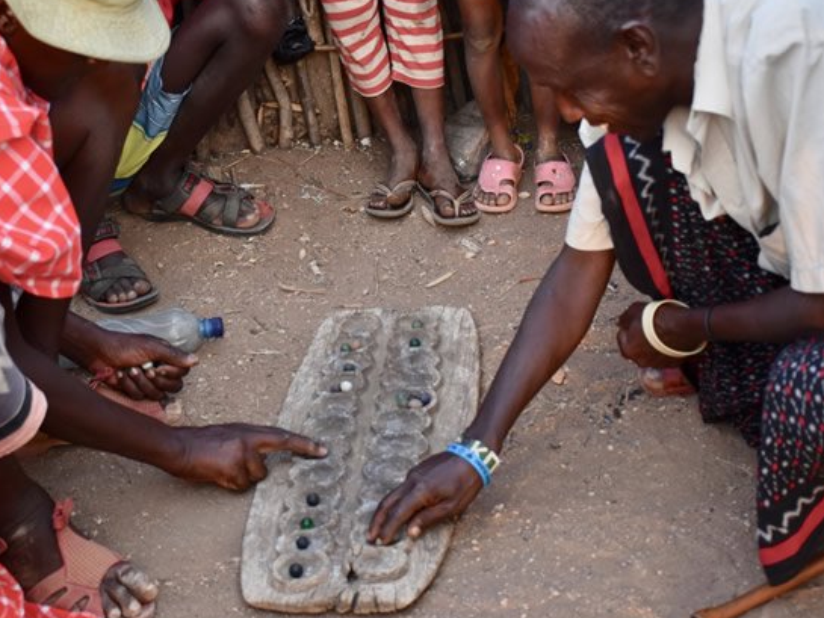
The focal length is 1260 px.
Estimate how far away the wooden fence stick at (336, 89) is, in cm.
342.2
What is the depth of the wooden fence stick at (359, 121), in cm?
345.9
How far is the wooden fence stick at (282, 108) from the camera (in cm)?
345.3
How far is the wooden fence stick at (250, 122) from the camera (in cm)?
344.9
